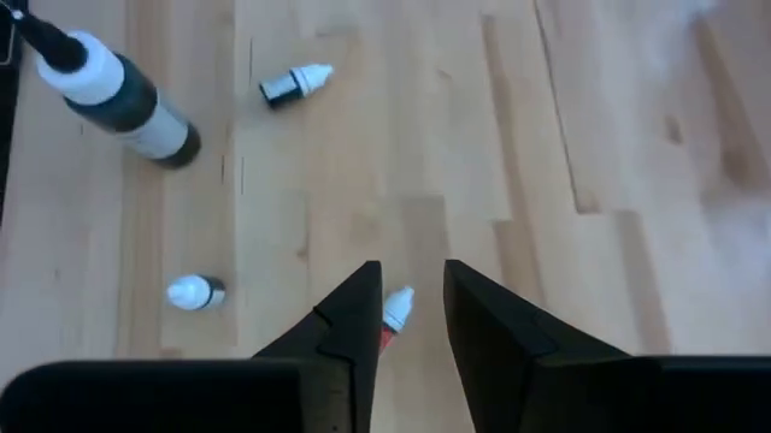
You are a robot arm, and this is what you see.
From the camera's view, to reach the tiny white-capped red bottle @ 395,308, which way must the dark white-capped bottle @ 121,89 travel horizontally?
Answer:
right
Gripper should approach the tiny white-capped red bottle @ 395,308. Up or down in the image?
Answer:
down
